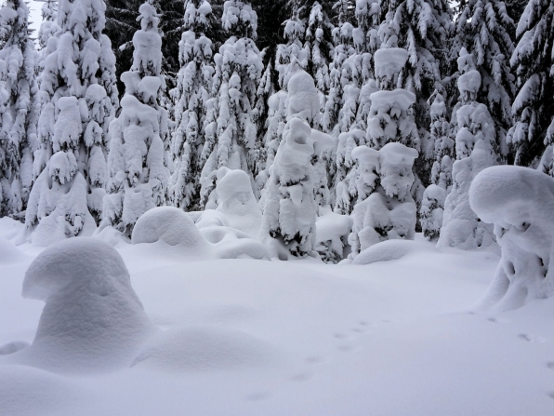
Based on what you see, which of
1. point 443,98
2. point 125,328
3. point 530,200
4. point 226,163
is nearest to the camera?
point 125,328

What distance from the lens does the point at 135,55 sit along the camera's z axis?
12.0 metres

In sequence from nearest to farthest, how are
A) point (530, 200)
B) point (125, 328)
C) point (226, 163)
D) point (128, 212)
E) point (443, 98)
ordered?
point (125, 328)
point (530, 200)
point (128, 212)
point (443, 98)
point (226, 163)

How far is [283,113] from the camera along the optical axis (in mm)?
18574

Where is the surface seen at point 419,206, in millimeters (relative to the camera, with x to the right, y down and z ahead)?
(5941, -87, 16525)

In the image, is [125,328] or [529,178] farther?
[529,178]

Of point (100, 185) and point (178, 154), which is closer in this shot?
point (100, 185)

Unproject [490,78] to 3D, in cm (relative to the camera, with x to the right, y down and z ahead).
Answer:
(684, -415, 1269)

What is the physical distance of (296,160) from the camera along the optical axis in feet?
33.6

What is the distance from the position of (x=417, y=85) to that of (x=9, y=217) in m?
18.3

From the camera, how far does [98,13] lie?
1241cm

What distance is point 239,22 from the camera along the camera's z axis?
18.2 m

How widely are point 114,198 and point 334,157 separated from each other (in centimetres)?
1175

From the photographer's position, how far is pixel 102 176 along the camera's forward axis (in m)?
12.7

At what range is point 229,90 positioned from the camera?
18309 millimetres

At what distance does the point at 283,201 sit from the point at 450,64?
32.5 ft

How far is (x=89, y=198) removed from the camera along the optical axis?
12711mm

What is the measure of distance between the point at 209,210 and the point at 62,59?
654 centimetres

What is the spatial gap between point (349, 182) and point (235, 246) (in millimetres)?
9313

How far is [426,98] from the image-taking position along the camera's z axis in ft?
49.4

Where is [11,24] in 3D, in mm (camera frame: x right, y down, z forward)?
(-12950, -8939, 18723)

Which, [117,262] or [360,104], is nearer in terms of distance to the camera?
[117,262]

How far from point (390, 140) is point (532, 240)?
816cm
